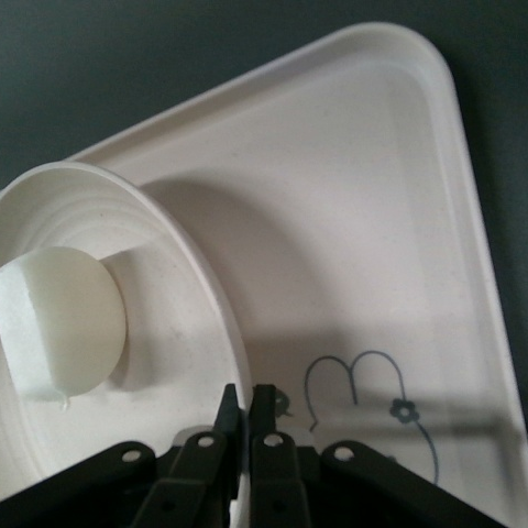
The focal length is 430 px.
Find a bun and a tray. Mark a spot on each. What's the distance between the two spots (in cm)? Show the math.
Bun: pixel (58, 319), depth ~ 17.5 cm
Tray: pixel (354, 210), depth ~ 17.0 cm
Gap in the image plane ~ 12.9 cm
Depth gap = 17.5 - 17.0 = 0.5 cm
Total distance = sqrt(gap in the image plane**2 + depth gap**2) = sqrt(12.9**2 + 0.5**2) = 12.9 cm
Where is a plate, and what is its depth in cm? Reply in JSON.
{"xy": [174, 369], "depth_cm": 20.1}
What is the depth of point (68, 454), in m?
0.23
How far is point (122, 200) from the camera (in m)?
0.20
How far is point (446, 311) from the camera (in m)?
0.15
